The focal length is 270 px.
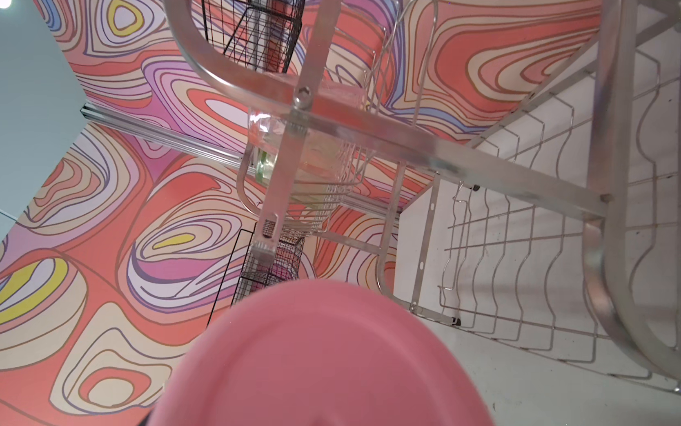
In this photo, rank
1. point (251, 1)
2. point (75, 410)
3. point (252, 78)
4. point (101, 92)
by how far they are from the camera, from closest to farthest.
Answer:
point (252, 78) < point (251, 1) < point (75, 410) < point (101, 92)

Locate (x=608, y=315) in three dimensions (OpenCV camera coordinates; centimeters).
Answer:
(13.9, 5.1, 16.3)

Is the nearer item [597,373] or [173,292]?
[597,373]

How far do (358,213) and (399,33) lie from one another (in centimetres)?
48.3

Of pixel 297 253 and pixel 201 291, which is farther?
pixel 297 253

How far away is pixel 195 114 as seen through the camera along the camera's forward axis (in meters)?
0.680

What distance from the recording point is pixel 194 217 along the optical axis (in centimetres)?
69.2

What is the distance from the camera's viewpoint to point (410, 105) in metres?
0.571

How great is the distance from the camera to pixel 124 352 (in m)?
0.533

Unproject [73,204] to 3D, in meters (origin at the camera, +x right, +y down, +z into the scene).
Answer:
(-0.673, -0.020, 0.608)

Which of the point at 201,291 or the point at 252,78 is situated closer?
the point at 252,78

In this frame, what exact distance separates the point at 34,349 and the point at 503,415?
0.841 m

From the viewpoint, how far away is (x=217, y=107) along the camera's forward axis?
25.72 inches

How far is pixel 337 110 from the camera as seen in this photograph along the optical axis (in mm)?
139

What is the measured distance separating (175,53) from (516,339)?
0.757 meters

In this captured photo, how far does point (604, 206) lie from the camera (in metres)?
0.169

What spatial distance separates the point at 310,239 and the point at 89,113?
0.710m

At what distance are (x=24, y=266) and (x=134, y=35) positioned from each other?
1.775 ft

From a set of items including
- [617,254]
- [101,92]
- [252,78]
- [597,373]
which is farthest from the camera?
[101,92]

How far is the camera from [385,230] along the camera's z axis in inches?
18.64

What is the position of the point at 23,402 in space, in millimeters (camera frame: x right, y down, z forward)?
(-619, 348, 450)

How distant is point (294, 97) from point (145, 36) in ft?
2.046

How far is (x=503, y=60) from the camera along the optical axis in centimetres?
47.2
